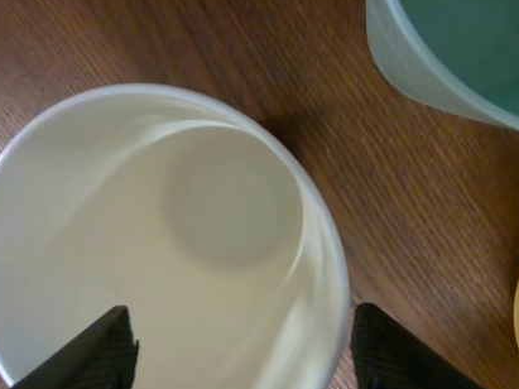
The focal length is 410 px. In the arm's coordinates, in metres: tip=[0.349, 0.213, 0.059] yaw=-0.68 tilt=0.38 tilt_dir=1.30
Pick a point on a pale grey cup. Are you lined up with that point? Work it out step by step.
Pale grey cup: at (508, 33)
Where the gripper would land: (271, 251)
Error right in the picture ≈ 0.080 m
Error up in the picture ≈ 0.080 m
Picture right, in the arm's axes = (cos(yaw), sin(yaw)) = (cos(-0.68), sin(-0.68)) = (0.778, -0.629)
Picture up, in the arm's axes = (-sin(yaw), cos(yaw)) = (0.629, 0.778)
Move = error right × picture right + error up × picture up = 0.080 × (0.778, -0.629) + 0.080 × (0.629, 0.778) = (0.113, 0.012) m
New position = tip + move = (0.349, 0.213) + (0.113, 0.012) = (0.462, 0.225) m
Distance to move = √(0.113² + 0.012²) = 0.114 m
Lined up (within 0.02 m)? 0.114 ≥ 0.02, so no
